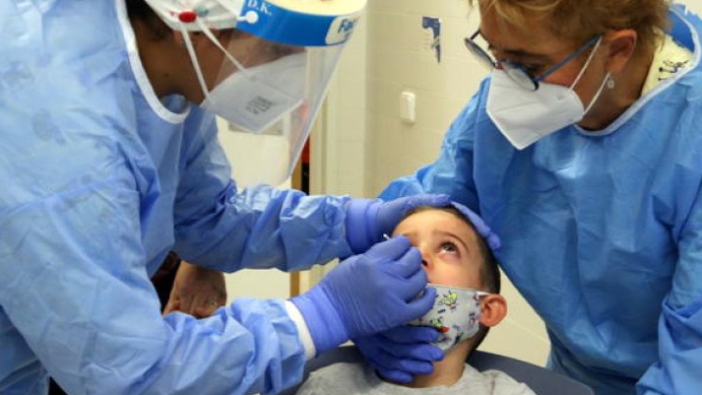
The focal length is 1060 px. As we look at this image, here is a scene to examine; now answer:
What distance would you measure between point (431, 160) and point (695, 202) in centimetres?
231

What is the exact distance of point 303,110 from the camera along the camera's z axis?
1.46 m

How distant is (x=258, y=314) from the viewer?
141 cm

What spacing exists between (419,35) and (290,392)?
2.28 metres

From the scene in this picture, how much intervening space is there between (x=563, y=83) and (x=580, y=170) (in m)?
0.15

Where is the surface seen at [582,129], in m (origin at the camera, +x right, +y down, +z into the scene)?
(0.35, -0.10, 1.62)

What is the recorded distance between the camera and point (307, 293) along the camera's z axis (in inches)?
60.2

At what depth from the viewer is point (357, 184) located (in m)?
4.55

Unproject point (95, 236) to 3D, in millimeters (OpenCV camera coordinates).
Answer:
(-287, 44, 1192)

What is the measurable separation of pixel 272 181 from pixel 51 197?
1.60ft

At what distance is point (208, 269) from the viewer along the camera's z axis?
2.01 m

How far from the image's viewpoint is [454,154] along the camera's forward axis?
1896 millimetres

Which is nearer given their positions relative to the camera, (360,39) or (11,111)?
(11,111)

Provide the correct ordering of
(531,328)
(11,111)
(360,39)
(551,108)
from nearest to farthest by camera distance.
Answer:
(11,111) < (551,108) < (531,328) < (360,39)

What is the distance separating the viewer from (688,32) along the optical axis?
1570 mm

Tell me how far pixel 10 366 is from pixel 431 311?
672 mm

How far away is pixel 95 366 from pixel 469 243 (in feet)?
2.41

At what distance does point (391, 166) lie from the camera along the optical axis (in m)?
4.21

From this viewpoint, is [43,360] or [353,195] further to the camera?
[353,195]

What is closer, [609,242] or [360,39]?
[609,242]

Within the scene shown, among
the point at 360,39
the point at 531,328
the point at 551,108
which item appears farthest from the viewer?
the point at 360,39

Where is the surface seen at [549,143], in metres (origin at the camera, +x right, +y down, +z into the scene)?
(0.31, -0.09, 1.67)

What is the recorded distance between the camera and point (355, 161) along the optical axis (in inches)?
179
